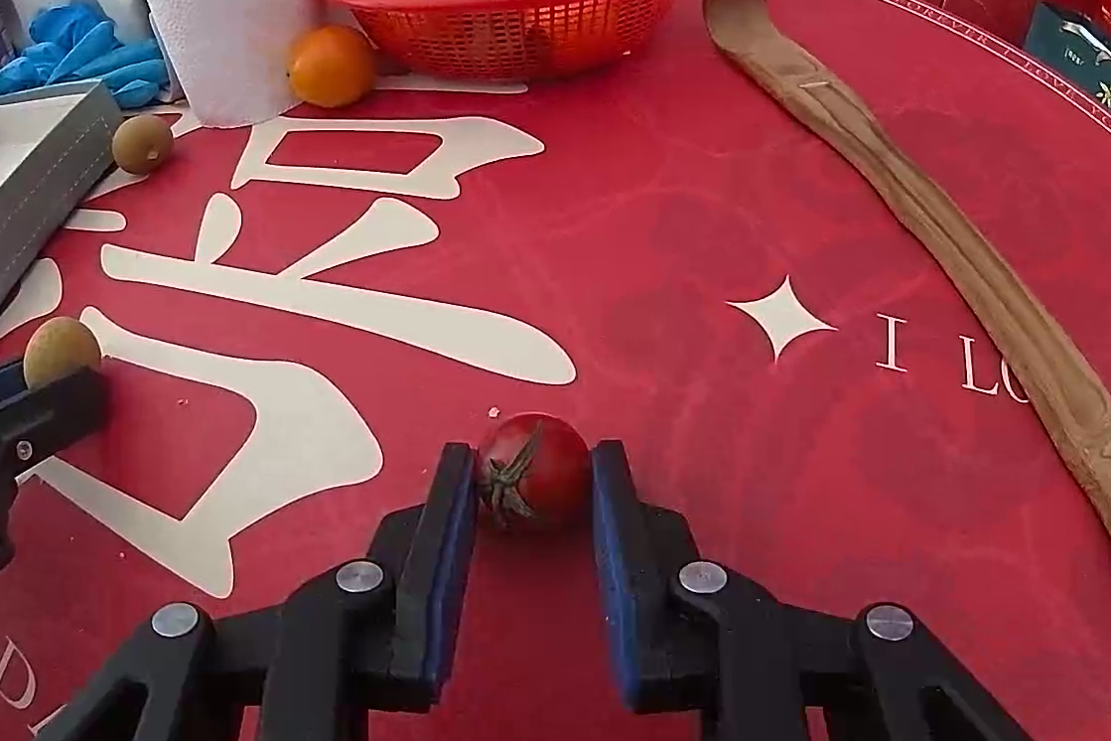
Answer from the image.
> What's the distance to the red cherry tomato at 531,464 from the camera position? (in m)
0.11 meters
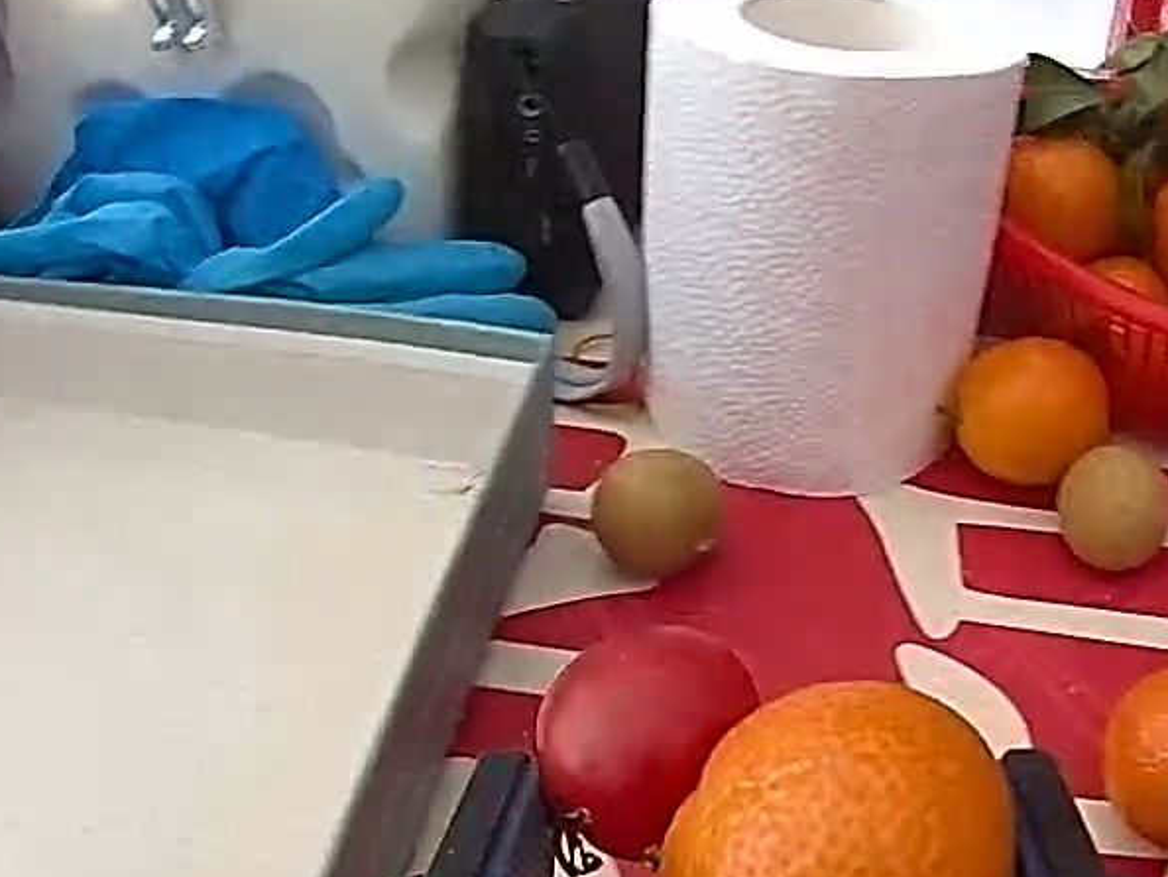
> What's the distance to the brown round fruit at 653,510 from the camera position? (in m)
0.23 meters
